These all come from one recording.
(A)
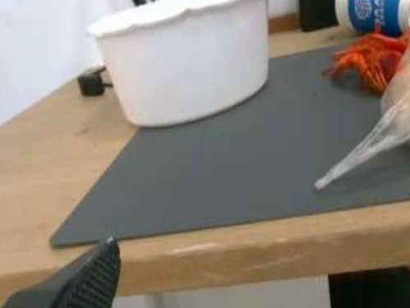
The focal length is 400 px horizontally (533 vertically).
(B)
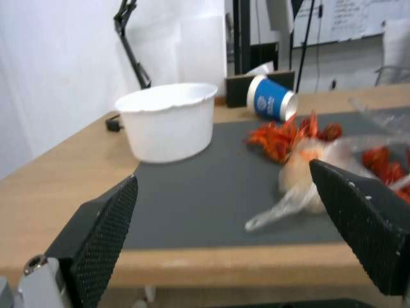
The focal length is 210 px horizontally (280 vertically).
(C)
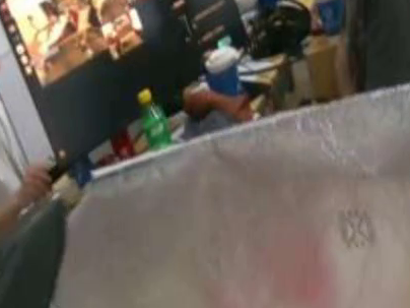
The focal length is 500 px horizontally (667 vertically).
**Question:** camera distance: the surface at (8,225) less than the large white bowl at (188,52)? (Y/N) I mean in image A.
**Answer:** Y

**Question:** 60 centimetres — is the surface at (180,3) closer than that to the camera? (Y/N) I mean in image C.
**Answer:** N

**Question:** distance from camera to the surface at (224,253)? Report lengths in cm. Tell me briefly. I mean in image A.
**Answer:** 24.9 centimetres.

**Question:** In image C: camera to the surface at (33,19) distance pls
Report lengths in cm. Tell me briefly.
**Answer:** About 121.5 centimetres.

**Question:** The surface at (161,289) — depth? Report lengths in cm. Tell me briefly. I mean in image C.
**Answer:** 38.0 centimetres or so.

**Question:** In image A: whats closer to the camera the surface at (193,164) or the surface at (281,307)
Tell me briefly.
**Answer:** It's the surface at (193,164).

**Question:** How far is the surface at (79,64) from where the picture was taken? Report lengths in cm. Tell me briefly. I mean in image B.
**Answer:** It's about 81.4 centimetres away.

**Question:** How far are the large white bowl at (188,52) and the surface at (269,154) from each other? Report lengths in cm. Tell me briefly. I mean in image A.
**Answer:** Straight line: 13.6 centimetres.

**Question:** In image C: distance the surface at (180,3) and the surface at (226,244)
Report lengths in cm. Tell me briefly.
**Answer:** About 105.8 centimetres, straight-line.

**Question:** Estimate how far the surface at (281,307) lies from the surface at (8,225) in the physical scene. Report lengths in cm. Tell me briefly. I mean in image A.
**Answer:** ~82.2 centimetres

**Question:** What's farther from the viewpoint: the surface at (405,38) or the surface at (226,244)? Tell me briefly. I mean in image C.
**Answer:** The surface at (405,38), it's more distant.

